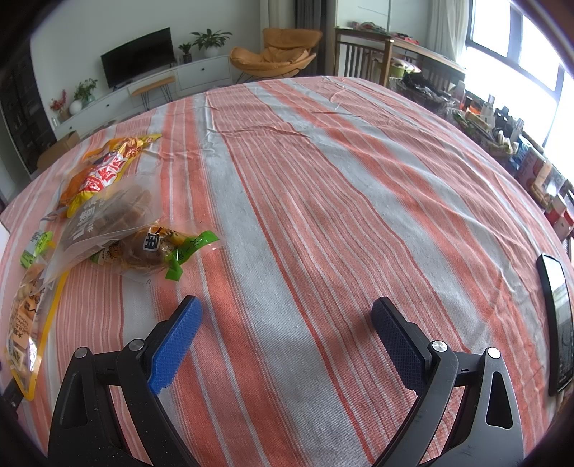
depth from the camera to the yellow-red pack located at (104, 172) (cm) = 17.6
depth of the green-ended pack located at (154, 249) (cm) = 10.7
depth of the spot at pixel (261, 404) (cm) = 8.5
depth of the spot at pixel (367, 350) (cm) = 9.9
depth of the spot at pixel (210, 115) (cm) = 27.7
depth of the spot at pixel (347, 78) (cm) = 43.2
